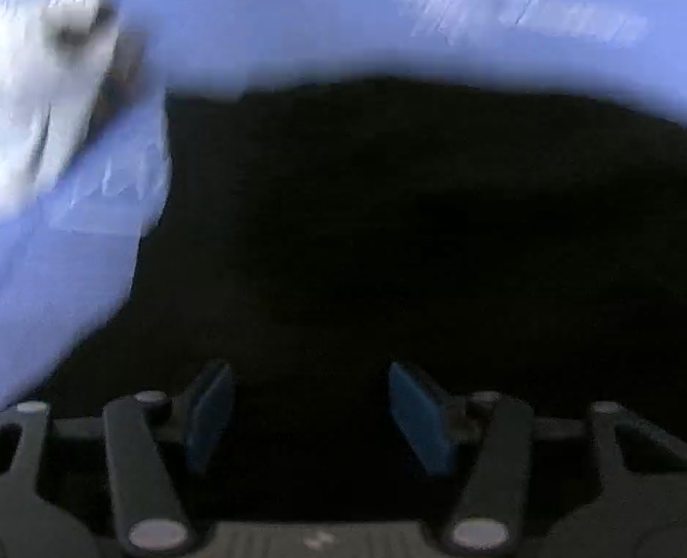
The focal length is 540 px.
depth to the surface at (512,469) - 3.0 in.
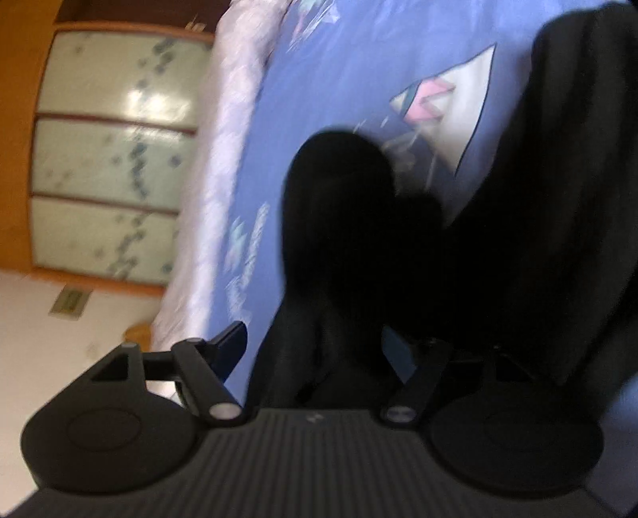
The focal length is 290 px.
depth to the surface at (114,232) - 74.0 in.
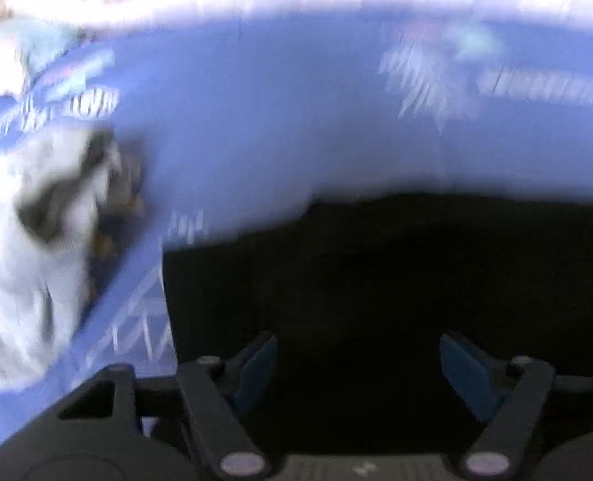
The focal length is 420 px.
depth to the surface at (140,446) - 2.5 in.
